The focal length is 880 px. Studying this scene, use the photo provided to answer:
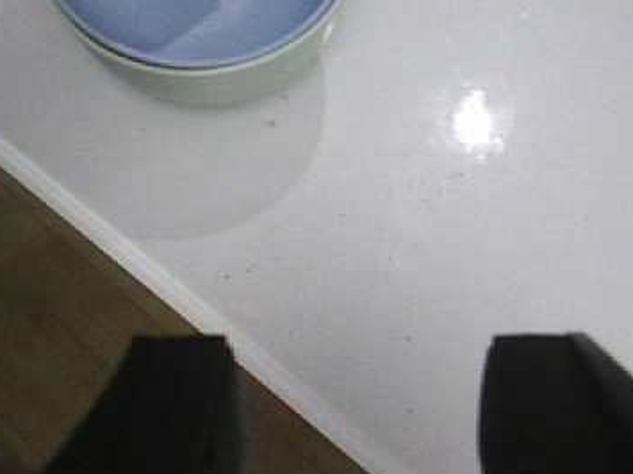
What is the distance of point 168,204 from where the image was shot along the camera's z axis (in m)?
0.39

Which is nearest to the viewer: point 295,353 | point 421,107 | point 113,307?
point 295,353

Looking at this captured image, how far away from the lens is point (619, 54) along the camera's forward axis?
1.395 feet

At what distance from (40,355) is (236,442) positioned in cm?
112.3

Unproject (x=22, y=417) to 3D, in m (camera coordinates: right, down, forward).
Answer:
(-0.366, 0.223, 1.135)

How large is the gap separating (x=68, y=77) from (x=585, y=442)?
376 millimetres

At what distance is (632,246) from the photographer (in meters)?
0.38

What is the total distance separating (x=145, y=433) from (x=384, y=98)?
33.9 cm

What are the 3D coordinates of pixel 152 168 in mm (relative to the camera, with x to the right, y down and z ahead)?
(-75, -31, 400)

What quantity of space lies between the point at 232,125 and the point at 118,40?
0.210 ft

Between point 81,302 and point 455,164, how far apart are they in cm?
89.1

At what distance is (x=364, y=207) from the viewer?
390 millimetres

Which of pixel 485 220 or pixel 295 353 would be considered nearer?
pixel 295 353

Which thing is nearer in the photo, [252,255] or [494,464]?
[494,464]

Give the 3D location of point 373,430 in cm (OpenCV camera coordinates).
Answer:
(2.2, 7.5, 34.9)

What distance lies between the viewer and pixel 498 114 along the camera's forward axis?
41.0 centimetres

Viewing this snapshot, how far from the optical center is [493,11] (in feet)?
1.44

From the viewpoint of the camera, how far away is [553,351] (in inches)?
4.09

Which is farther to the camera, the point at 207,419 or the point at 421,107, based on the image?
the point at 421,107

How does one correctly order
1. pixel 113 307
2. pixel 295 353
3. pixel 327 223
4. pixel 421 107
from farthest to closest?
pixel 113 307 > pixel 421 107 > pixel 327 223 > pixel 295 353

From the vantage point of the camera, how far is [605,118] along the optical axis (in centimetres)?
40.9

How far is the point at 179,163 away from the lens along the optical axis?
40.1cm
